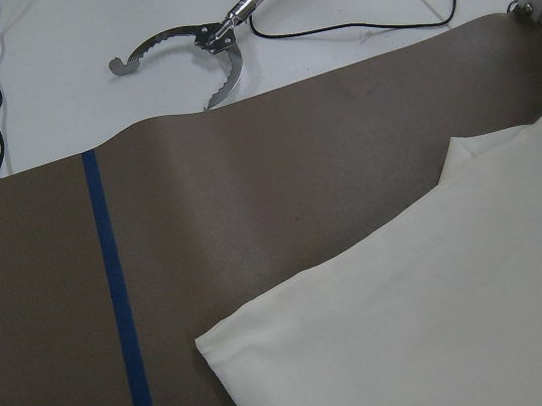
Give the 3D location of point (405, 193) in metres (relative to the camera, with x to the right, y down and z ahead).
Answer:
(0.089, -0.006, 0.312)

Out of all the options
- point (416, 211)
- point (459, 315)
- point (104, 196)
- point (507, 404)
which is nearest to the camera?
point (507, 404)

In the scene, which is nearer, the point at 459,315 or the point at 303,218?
the point at 459,315

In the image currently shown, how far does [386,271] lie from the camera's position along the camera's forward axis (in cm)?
28.2

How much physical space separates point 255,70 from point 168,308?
0.343 metres

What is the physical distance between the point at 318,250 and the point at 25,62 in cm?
47.8

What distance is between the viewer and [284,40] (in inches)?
22.29

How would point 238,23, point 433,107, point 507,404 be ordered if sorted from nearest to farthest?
point 507,404
point 433,107
point 238,23

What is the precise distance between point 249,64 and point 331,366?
0.387 metres

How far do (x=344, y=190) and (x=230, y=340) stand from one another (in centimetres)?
12.4

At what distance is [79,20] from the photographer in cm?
61.0

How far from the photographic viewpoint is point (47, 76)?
0.556 m

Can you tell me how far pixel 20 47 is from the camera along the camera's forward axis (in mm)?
588

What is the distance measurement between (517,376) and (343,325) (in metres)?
0.092

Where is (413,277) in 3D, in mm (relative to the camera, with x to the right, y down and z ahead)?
(84, 44, 279)

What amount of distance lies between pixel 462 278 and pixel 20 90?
0.518 m

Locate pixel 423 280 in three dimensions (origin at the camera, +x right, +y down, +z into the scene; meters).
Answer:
(0.090, 0.046, 0.277)

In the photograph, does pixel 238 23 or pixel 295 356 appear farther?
pixel 238 23

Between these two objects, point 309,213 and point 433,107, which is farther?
point 433,107

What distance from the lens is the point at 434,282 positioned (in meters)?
0.276

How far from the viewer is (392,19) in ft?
1.885

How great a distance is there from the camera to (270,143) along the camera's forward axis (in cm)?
34.2

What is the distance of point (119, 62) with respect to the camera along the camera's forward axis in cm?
53.9
